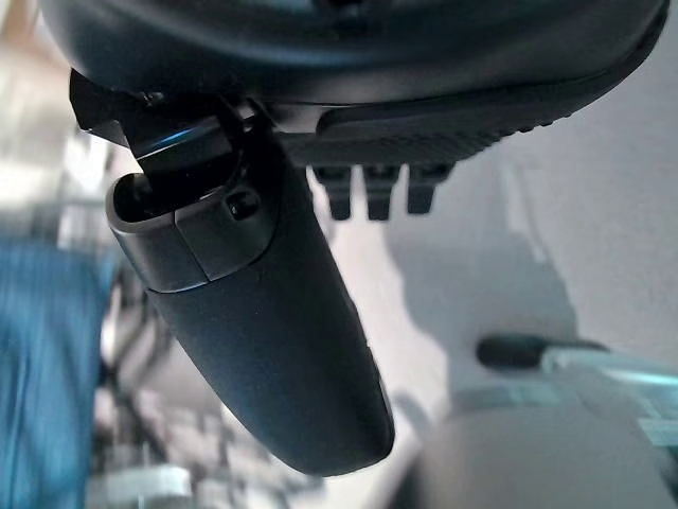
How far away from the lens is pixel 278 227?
0.233ft

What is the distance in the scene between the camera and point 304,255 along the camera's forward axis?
7.8 centimetres

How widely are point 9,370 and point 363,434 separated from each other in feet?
1.547

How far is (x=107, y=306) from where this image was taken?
1.586 ft

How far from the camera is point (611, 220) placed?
0.509 meters

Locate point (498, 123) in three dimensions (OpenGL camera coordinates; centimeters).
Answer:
(3.2, 2.9, -6.5)

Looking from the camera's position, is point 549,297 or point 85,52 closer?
point 85,52

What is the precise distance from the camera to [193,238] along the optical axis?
0.217 ft

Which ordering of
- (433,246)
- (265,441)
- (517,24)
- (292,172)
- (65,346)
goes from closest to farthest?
(517,24) < (292,172) < (265,441) < (65,346) < (433,246)

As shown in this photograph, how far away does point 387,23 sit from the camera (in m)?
0.046

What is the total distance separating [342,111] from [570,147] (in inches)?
24.91

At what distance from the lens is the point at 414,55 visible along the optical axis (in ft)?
0.165

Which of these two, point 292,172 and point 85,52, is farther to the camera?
point 292,172

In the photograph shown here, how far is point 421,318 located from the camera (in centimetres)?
60.6

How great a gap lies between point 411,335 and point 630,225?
390mm

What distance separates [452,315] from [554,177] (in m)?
0.289

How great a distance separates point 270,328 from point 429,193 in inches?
3.19

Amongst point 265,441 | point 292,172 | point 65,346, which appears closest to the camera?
point 292,172

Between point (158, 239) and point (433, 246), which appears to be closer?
point (158, 239)

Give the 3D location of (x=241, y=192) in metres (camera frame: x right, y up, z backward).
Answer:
(-0.020, 0.015, -0.065)

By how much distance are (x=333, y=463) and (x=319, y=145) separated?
0.347 ft

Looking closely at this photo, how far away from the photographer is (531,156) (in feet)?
1.824

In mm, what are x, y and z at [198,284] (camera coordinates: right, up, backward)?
(-32, -5, -74)
